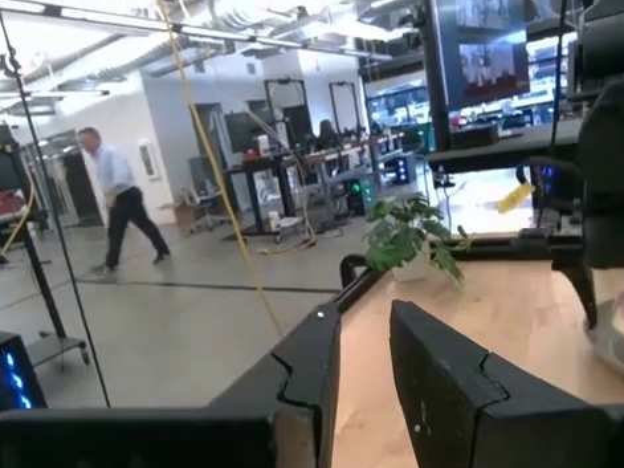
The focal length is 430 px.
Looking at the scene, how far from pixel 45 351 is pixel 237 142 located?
272.2 cm

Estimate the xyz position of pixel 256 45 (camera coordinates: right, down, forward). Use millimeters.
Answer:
(-629, -2127, 4869)

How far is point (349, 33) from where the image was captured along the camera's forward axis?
474.8 centimetres

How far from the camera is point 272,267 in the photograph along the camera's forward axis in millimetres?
3546

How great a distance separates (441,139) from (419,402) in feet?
3.88

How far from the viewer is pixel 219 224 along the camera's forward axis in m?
5.35

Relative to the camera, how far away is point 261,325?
249.3cm

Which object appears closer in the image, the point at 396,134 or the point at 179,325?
the point at 179,325

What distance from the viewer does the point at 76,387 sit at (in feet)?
7.23

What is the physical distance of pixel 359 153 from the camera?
15.228 feet

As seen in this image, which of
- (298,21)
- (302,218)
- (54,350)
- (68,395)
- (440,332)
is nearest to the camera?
(440,332)

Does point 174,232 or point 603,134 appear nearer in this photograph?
point 603,134

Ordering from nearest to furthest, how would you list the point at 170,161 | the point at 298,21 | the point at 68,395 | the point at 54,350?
the point at 68,395 < the point at 54,350 < the point at 298,21 < the point at 170,161

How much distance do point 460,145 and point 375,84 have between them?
3.84 m

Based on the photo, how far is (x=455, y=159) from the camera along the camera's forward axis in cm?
115.7

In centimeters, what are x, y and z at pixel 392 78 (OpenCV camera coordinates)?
(88.8, -170.3, 470.1)

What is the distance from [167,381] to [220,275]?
1532 millimetres

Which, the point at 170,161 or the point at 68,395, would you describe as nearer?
the point at 68,395

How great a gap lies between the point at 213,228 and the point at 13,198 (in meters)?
3.00

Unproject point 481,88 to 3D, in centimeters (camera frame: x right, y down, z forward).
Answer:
(48.6, -41.8, 121.7)

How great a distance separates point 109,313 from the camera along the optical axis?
3.18 meters

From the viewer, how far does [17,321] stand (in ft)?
10.53

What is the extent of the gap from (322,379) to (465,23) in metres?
1.32
